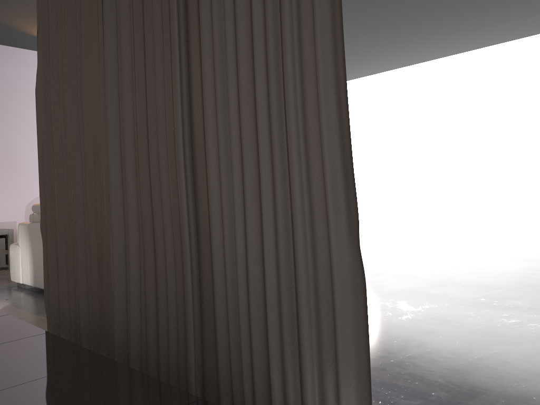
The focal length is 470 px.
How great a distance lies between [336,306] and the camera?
1.09m

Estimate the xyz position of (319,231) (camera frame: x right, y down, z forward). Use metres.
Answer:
(0.12, 0.13, 1.16)

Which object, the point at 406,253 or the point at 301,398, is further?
the point at 406,253

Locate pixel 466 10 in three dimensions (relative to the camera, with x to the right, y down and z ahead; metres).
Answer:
(2.44, -2.10, 5.81)

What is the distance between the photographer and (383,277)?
442 cm

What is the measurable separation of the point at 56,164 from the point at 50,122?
0.24 meters

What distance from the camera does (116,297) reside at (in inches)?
72.3

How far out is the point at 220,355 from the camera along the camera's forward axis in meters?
1.41

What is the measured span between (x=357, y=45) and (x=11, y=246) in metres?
5.28

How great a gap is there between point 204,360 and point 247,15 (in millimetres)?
1068

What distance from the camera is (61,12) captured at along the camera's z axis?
2.20m

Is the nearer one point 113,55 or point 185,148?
point 185,148

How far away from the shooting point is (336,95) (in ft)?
3.61

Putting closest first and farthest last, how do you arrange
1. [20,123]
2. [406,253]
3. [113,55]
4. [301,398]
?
[301,398]
[113,55]
[406,253]
[20,123]

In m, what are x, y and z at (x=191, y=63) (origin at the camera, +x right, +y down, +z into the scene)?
(-0.26, -0.38, 1.52)

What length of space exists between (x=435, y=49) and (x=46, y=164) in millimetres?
6637

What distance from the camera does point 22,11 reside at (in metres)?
5.21

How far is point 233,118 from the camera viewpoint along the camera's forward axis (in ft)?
4.41

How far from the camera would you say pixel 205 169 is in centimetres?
147

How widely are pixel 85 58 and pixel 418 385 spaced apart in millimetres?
1988

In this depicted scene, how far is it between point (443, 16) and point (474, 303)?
13.4ft

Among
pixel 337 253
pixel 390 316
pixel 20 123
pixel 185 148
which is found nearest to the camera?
pixel 337 253

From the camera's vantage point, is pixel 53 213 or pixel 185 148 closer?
pixel 185 148
